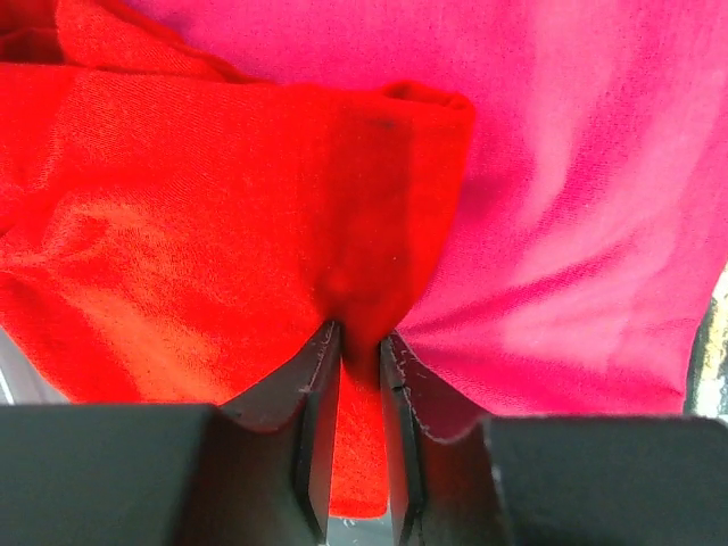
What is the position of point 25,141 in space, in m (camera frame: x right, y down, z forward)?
(-0.106, -0.042, 0.137)

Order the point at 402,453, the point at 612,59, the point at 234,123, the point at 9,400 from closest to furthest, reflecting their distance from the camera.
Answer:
the point at 402,453
the point at 612,59
the point at 234,123
the point at 9,400

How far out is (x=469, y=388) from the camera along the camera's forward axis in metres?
0.147

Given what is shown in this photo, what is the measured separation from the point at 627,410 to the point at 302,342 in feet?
0.348

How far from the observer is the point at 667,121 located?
102 millimetres

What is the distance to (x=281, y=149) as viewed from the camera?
0.120 m

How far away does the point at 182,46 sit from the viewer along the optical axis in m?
0.127

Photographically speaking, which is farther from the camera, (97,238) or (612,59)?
(97,238)

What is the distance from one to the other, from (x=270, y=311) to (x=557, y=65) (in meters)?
0.105

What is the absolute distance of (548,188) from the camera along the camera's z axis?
114 mm

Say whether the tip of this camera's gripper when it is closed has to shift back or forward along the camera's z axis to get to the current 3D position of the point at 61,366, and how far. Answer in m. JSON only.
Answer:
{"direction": "forward", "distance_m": 0.031}

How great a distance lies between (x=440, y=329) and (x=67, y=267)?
0.434ft

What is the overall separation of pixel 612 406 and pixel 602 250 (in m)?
0.055

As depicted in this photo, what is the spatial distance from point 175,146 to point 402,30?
70 mm

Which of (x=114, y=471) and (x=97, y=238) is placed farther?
(x=97, y=238)

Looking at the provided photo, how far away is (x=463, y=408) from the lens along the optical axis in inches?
3.08

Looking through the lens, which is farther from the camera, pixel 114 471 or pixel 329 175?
pixel 329 175

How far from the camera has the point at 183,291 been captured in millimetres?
148

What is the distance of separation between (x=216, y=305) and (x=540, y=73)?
0.116 metres

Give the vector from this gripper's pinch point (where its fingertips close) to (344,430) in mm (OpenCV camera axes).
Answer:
(-6, 35, 8)

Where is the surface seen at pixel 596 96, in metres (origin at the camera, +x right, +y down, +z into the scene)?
(0.054, -0.043, 0.103)

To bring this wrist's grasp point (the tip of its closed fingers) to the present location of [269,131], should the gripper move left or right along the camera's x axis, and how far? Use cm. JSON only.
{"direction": "left", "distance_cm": 2.4}

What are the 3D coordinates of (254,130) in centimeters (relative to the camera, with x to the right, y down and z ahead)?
(-3.0, -4.0, 12.0)

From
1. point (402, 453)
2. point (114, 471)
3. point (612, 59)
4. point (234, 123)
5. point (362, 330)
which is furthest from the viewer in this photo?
point (362, 330)

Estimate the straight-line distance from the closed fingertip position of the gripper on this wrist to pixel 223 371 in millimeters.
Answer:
52

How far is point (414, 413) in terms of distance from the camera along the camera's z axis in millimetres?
75

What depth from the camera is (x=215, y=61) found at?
5.05 inches
